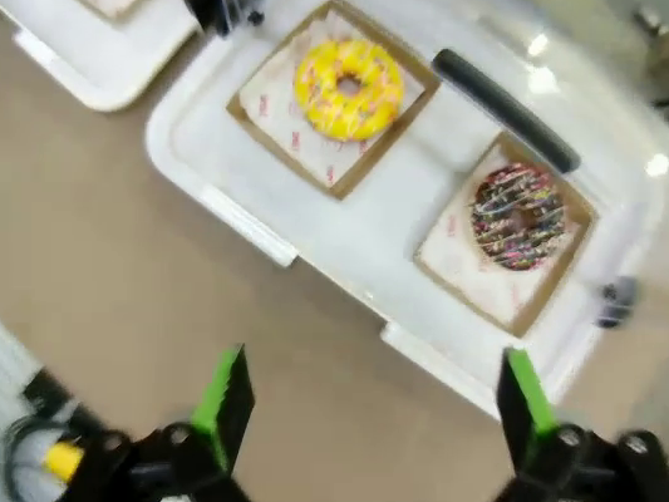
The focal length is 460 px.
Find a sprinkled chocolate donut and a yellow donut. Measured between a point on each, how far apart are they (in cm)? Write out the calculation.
Sprinkled chocolate donut: at (519, 208), depth ~ 38.4 cm
Yellow donut: at (343, 116), depth ~ 37.4 cm
Gap across the image ~ 17.3 cm
Depth gap = 38.4 - 37.4 = 1.0 cm
Distance = sqrt(gap across the image**2 + depth gap**2) = sqrt(17.3**2 + 1.0**2) = 17.3 cm
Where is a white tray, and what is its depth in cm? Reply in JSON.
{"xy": [362, 237], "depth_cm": 40.3}
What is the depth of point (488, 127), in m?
0.418
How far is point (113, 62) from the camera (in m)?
0.386
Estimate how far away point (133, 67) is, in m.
0.385
